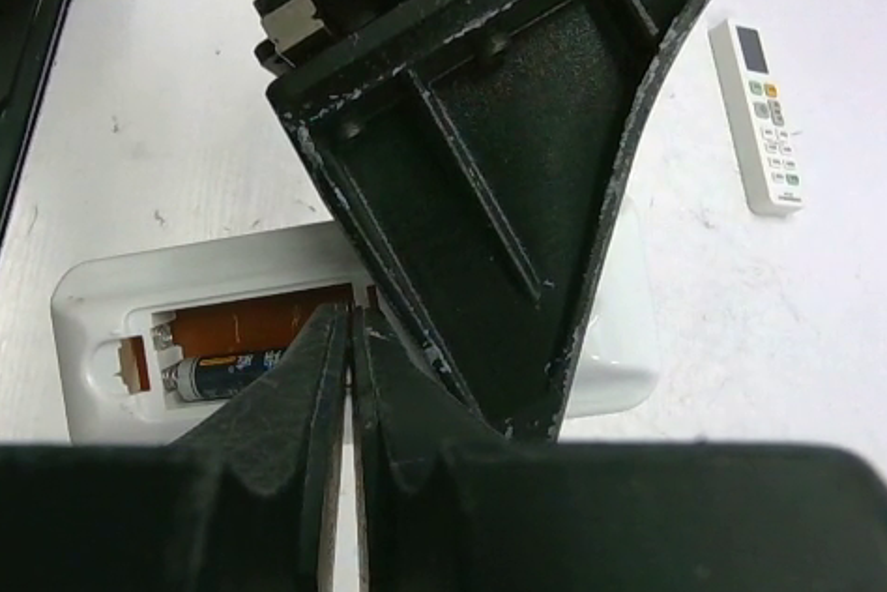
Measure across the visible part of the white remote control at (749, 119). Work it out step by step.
True size ≈ 3.8 cm
Opposite edges: (731, 124), (782, 112)
Size in pixels = √((782 − 731)² + (124 − 112)²) = 52 px
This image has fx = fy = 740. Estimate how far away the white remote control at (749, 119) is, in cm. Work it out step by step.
Distance = focal length × true size ÷ size in pixels = 740 × 3.8 ÷ 52 = 54.1 cm
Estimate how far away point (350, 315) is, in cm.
14.7
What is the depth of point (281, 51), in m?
0.12
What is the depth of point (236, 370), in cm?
15.8
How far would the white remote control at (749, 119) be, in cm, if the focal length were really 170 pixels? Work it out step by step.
Distance = focal length × true size ÷ size in pixels = 170 × 3.8 ÷ 52 = 12.4 cm
